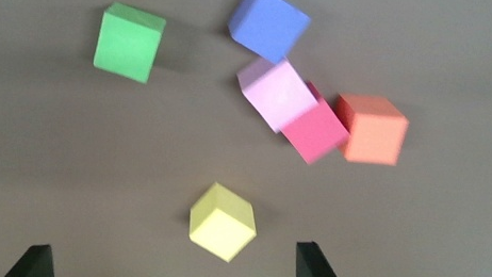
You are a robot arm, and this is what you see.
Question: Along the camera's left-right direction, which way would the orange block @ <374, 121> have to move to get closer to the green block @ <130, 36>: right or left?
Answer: left

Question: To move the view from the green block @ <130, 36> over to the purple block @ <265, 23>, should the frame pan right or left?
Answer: right

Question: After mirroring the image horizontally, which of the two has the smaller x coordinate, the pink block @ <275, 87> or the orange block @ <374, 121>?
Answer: the orange block

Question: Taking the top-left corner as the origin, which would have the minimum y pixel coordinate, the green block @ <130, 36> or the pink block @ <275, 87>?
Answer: the green block

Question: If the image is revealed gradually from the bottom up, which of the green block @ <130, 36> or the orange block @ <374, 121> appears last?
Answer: the green block

